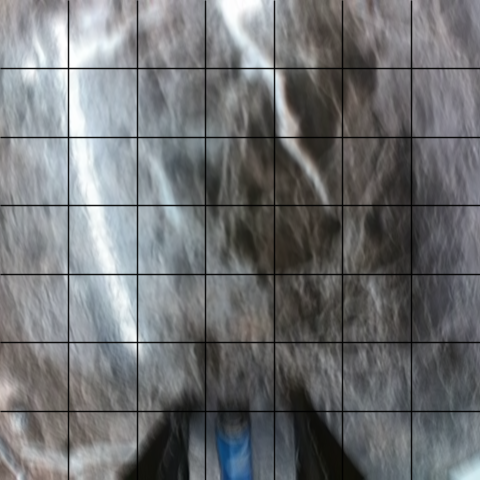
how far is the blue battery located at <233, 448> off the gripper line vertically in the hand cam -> 9 mm down
